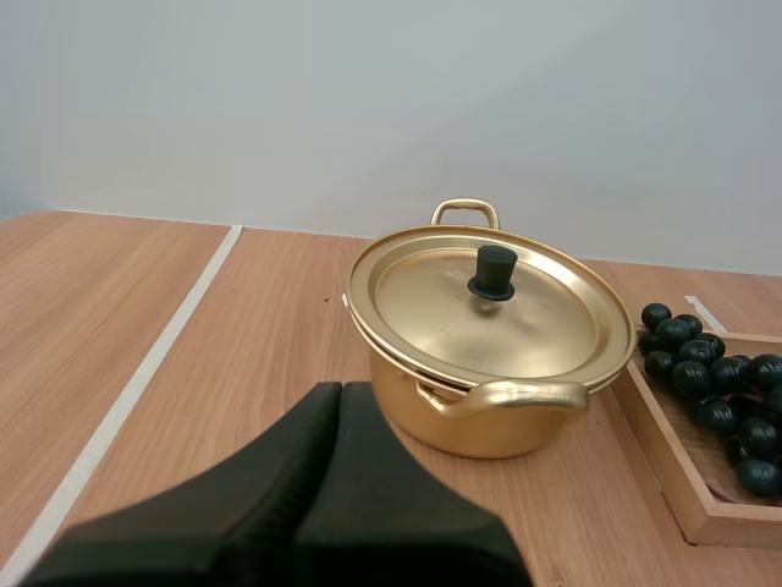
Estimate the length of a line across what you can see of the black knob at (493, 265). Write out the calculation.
True size ≈ 3.0 cm
Endpoints: (490, 298), (495, 246)
Size in the image = √((495 − 490)² + (298 − 246)²) = 52 px
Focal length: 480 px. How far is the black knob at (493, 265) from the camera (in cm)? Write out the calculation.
Distance from the camera = focal length × true size ÷ size in the image = 480 × 3.0 ÷ 52 = 27.7 cm
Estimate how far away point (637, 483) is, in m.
0.270
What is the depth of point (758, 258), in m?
0.504
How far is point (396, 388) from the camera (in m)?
0.258
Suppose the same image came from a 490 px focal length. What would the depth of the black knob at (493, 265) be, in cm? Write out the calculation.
Distance from the camera = focal length × true size ÷ size in the image = 490 × 3.0 ÷ 52 = 28.3 cm
